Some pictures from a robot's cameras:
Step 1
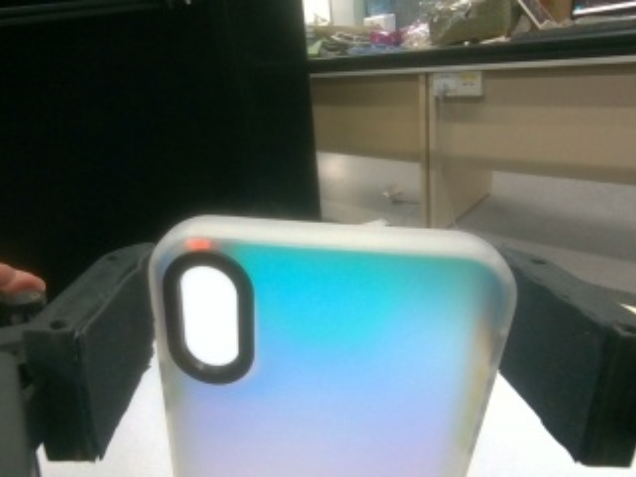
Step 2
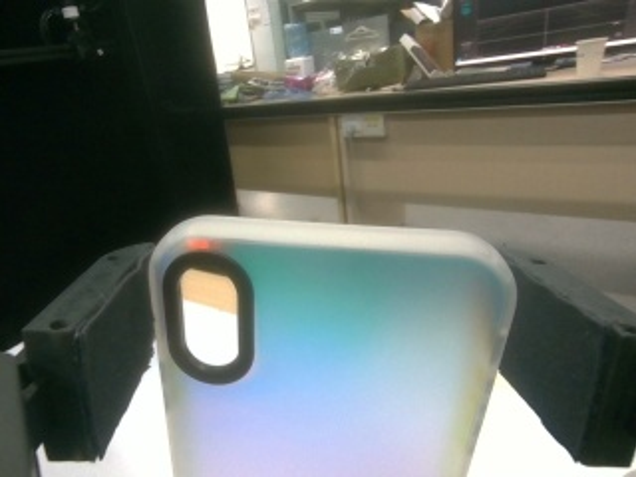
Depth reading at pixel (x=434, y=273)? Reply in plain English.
Judging by eye, pixel (x=434, y=273) is 8 cm from the camera.
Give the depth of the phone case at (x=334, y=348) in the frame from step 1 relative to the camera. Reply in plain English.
In camera coordinates, the phone case at (x=334, y=348) in the frame from step 1 has a depth of 8 cm.
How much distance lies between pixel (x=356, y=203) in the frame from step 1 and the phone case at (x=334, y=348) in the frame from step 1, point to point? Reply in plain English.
The actual distance between pixel (x=356, y=203) in the frame from step 1 and the phone case at (x=334, y=348) in the frame from step 1 is close to 222 cm.
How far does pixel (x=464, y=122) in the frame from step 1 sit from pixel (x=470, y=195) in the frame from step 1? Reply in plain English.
Measured in 3D, the distance from pixel (x=470, y=195) in the frame from step 1 to pixel (x=464, y=122) in the frame from step 1 is 51 cm.
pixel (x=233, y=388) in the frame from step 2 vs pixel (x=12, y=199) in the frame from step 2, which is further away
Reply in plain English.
Between pixel (x=233, y=388) in the frame from step 2 and pixel (x=12, y=199) in the frame from step 2, the greater distance from the camera belongs to pixel (x=12, y=199) in the frame from step 2.
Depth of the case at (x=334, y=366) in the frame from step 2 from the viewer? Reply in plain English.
The distance between the camera and the case at (x=334, y=366) in the frame from step 2 comes out to 8 cm.
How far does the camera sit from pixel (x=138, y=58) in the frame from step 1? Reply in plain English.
Seen from the camera, pixel (x=138, y=58) in the frame from step 1 lies at a depth of 121 cm.
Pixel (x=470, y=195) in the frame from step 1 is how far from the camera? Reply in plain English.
The depth of pixel (x=470, y=195) in the frame from step 1 is 200 cm.
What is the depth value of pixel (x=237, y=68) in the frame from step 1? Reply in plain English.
Pixel (x=237, y=68) in the frame from step 1 appears at a camera distance of 139 cm.
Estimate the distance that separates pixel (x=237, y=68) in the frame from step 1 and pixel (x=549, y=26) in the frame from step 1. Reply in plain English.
Straight-line distance, pixel (x=237, y=68) in the frame from step 1 to pixel (x=549, y=26) in the frame from step 1: 104 cm.
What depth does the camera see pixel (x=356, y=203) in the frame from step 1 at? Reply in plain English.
The distance between the camera and pixel (x=356, y=203) in the frame from step 1 comes out to 228 cm.
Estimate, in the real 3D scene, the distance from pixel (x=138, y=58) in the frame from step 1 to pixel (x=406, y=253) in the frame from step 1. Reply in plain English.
Measured in 3D, the distance from pixel (x=138, y=58) in the frame from step 1 to pixel (x=406, y=253) in the frame from step 1 is 136 cm.
